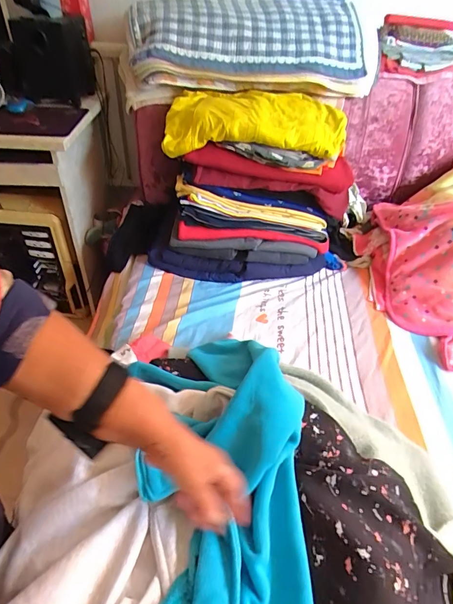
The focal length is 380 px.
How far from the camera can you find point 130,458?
57.5cm

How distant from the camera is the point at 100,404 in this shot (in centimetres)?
34.6

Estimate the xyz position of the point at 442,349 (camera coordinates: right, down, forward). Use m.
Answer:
(0.532, 0.118, 0.941)

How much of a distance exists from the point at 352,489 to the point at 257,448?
0.473 ft

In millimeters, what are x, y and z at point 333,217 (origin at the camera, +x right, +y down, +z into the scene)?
(308, -243, 1091)

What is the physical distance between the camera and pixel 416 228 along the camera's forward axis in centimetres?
109.4

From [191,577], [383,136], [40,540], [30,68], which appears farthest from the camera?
[383,136]

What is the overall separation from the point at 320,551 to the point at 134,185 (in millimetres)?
1346

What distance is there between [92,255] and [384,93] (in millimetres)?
1107

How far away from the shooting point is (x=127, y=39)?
41.78 inches

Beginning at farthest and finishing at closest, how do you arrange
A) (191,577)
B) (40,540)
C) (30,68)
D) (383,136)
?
(383,136)
(30,68)
(40,540)
(191,577)

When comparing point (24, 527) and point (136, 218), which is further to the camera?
point (136, 218)

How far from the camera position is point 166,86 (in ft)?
3.328

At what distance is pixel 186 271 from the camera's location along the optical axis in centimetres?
110.1

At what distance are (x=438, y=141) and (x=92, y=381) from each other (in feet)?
4.511

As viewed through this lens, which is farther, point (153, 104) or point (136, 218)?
point (136, 218)

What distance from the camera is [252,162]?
98.5 cm

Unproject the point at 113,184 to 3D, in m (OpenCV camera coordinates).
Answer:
(-0.449, -0.465, 1.497)

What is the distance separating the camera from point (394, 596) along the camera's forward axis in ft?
1.435

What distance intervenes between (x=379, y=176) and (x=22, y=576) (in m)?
1.367

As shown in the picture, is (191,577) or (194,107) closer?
(191,577)

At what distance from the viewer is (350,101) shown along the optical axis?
117.6cm

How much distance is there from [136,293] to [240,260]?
306 millimetres
